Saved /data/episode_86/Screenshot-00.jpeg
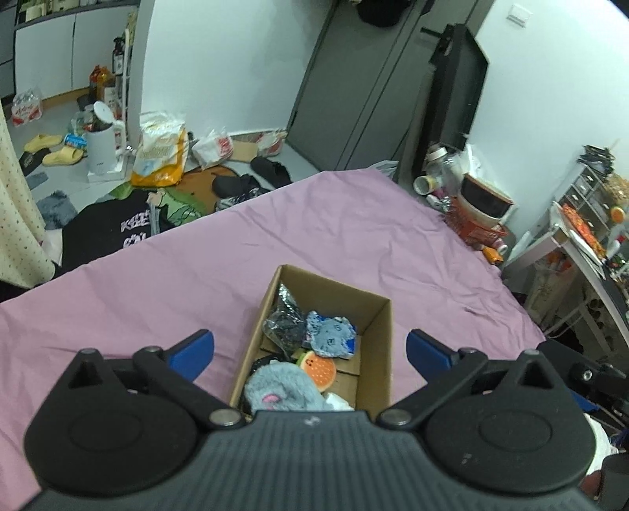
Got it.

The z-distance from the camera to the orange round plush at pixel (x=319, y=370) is 34.2 centimetres.
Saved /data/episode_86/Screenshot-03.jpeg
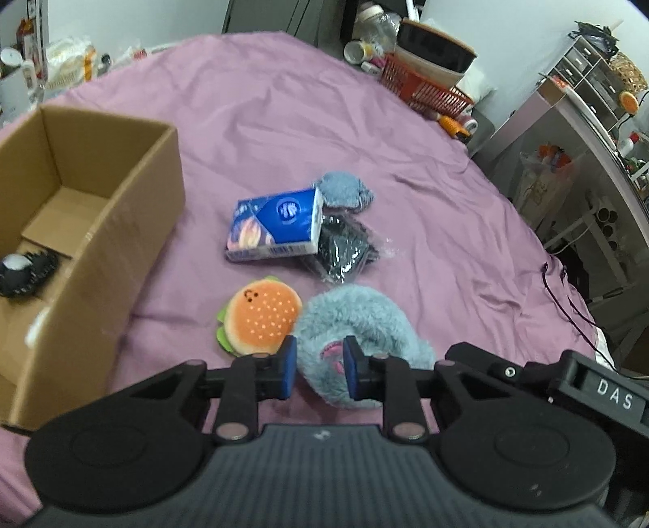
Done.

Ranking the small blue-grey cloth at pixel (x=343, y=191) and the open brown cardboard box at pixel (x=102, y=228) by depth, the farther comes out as the small blue-grey cloth.
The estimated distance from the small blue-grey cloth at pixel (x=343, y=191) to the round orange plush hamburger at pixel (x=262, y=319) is 16.0 centimetres.
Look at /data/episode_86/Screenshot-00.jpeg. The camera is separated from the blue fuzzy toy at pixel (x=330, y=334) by 36.6 centimetres.
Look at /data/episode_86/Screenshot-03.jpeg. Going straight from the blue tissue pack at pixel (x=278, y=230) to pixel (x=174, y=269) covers 8.8 centimetres.
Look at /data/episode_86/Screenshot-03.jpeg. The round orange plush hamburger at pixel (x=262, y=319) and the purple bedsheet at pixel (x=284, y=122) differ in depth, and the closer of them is the round orange plush hamburger.
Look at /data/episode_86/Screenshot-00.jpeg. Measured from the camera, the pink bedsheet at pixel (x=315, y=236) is 54.7 centimetres away.
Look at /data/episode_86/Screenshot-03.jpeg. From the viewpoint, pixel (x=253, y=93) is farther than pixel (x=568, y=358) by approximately 27.3 centimetres.
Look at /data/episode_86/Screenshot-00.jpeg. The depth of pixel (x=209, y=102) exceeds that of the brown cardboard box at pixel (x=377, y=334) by 81.8 centimetres.
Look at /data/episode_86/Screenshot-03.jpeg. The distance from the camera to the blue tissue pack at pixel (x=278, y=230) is 21.5 centimetres.
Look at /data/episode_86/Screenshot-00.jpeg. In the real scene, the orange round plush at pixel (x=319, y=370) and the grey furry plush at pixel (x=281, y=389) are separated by 8.1 centimetres, point to point.
